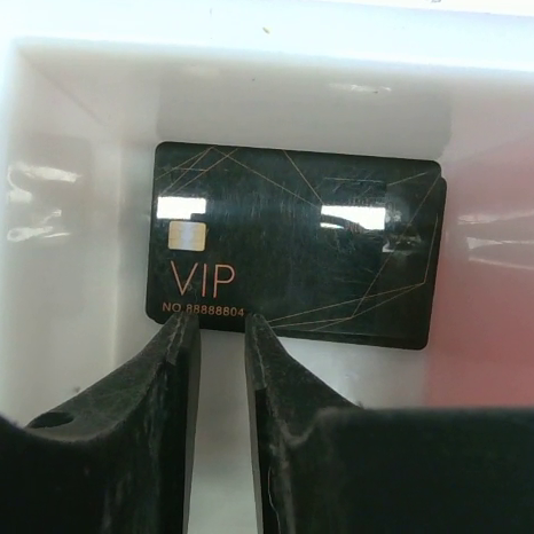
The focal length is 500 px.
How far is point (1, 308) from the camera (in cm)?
8.2
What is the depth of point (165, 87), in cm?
9.5
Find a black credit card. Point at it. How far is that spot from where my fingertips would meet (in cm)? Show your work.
Where the fingertips would meet: pixel (221, 325), depth ≈ 14.9 cm
Black credit card: pixel (298, 233), depth ≈ 14.8 cm
Ahead = object depth - fingertip depth = 14.8 - 14.9 = -0.1 cm
Right of the fingertips ≈ 2.3 cm
Down from the fingertips ≈ -2.7 cm
Distance = √(ahead² + right² + down²) = √((-0.1)² + 2.3² + (-2.7)²) = 3.5 cm
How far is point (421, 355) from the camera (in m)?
0.154
